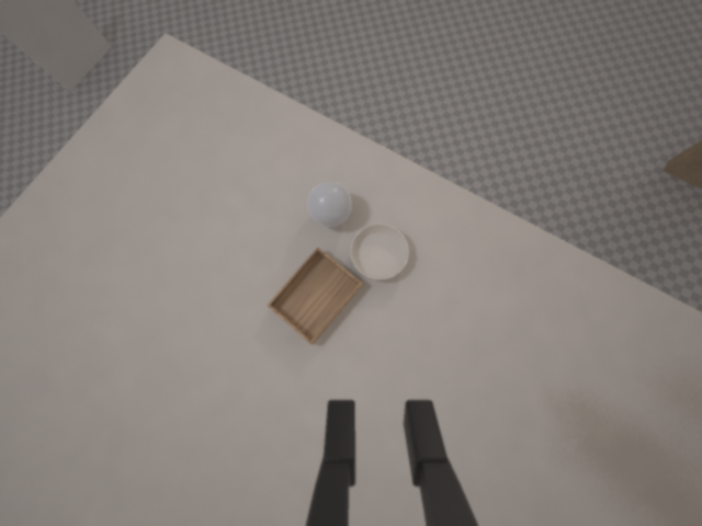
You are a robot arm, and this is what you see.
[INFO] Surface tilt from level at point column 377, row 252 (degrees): 0
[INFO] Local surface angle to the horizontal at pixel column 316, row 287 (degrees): 0
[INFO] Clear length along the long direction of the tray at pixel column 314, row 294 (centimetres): 9.0
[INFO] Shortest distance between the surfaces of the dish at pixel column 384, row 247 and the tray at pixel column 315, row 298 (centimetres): 0.9
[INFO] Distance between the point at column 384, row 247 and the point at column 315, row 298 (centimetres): 11.1
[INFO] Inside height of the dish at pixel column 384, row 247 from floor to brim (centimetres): 1.4
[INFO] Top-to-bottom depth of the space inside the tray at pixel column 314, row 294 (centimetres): 1.6
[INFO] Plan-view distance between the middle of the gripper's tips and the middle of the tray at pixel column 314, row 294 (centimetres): 11.1
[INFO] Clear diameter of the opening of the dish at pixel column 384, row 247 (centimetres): 7.0
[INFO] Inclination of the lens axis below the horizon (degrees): 76
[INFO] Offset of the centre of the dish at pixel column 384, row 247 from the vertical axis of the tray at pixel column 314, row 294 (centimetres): 9.7
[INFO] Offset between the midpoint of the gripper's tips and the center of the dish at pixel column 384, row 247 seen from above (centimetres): 14.2
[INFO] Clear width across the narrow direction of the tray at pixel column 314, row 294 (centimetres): 6.7
